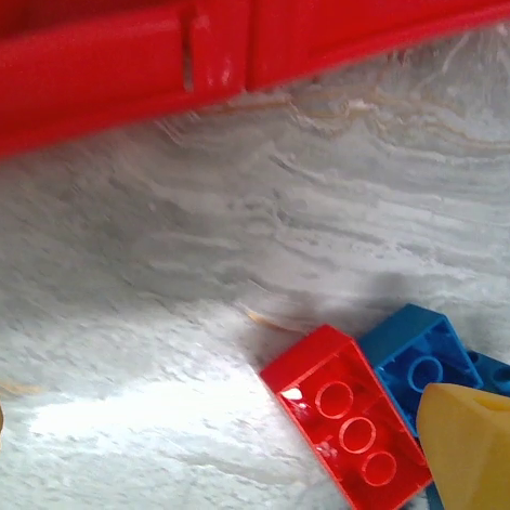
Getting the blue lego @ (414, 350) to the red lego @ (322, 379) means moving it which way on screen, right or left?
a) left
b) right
a) left
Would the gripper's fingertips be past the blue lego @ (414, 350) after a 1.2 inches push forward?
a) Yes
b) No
b) No
